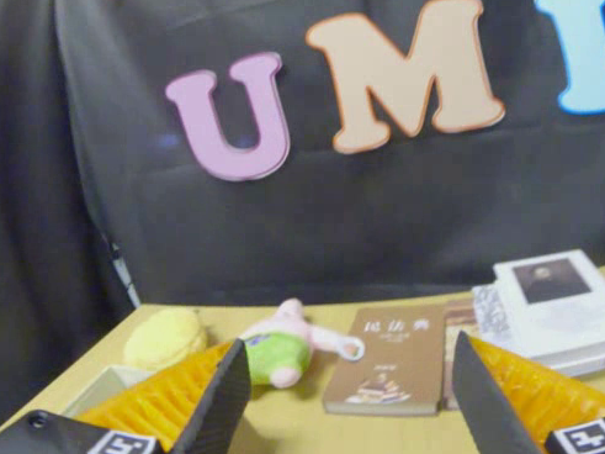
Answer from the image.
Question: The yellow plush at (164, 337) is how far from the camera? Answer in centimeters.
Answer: 71 cm

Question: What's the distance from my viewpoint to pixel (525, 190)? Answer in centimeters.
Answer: 75 cm

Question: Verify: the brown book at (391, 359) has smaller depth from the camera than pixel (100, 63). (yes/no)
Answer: Yes

